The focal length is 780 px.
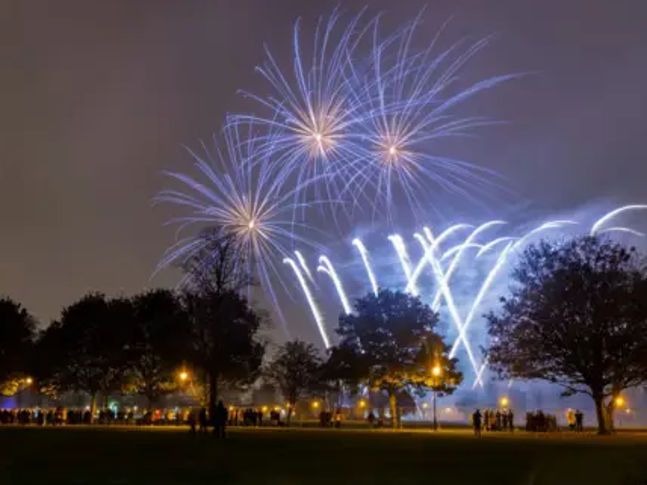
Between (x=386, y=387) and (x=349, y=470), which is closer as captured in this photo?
(x=349, y=470)

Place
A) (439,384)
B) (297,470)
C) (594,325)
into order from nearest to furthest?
(297,470), (594,325), (439,384)

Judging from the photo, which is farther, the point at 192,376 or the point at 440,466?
the point at 192,376

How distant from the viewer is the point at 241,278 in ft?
211

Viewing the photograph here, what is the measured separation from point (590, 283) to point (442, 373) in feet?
70.7

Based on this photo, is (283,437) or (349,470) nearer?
(349,470)

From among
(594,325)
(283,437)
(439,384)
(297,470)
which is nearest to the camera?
(297,470)

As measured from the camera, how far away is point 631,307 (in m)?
57.1

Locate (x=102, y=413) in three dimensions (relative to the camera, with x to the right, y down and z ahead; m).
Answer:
(-22.28, 17.21, 77.46)

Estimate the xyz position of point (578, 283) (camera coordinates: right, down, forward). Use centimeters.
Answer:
(1861, 300, 5902)

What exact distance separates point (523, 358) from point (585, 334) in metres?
5.43

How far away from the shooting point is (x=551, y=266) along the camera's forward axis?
2431 inches

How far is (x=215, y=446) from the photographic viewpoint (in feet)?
110

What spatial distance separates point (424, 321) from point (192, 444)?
46787 millimetres

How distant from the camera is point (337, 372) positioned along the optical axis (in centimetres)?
7934

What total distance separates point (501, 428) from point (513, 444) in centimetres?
2850

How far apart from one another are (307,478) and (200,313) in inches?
1946

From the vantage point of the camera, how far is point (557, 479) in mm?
19274

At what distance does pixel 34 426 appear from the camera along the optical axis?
63.7m

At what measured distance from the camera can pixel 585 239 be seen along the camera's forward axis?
61.3m

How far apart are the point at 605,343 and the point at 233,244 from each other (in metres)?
28.6

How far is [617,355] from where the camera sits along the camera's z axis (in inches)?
2311

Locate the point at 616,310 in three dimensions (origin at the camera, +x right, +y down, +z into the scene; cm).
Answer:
(2070, 484, 5735)
